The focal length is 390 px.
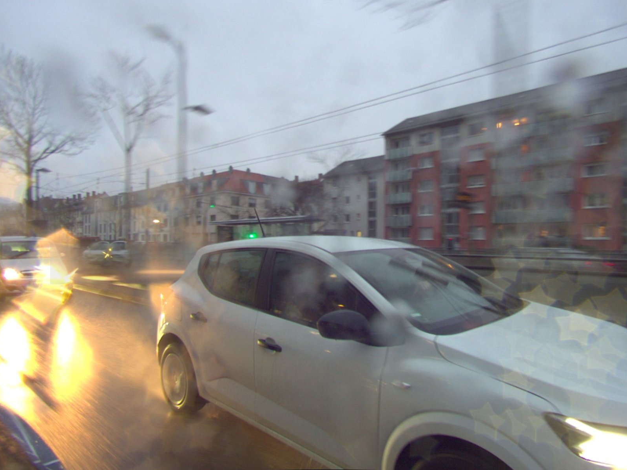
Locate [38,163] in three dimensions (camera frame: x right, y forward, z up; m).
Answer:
(-15.70, 23.12, 4.02)

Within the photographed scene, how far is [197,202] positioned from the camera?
7177cm

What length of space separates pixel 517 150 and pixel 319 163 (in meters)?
26.0

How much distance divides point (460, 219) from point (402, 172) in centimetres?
872

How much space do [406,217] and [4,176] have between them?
3553 cm

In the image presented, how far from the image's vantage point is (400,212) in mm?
46670

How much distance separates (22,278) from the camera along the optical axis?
35.4ft

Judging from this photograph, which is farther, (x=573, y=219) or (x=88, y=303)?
(x=573, y=219)

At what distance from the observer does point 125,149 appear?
1351 centimetres

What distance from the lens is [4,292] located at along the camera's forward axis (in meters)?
10.6

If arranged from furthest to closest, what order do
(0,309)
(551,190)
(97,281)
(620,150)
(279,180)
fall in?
(279,180), (551,190), (620,150), (97,281), (0,309)

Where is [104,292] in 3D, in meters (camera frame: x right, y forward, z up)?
(-5.58, 10.78, -1.51)

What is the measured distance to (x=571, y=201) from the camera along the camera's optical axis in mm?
33490

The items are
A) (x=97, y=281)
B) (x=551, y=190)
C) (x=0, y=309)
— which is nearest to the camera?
(x=0, y=309)

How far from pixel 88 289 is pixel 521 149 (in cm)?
3856

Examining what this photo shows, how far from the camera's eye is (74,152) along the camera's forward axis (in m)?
22.4

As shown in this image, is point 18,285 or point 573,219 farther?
point 573,219

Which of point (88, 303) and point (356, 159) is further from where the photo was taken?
point (356, 159)

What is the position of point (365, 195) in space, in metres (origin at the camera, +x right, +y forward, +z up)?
(7.58, 55.64, 5.50)

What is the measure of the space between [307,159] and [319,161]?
0.66 meters

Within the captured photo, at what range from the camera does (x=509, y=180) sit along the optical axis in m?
38.1

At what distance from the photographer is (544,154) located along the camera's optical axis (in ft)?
114

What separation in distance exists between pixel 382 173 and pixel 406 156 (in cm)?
913
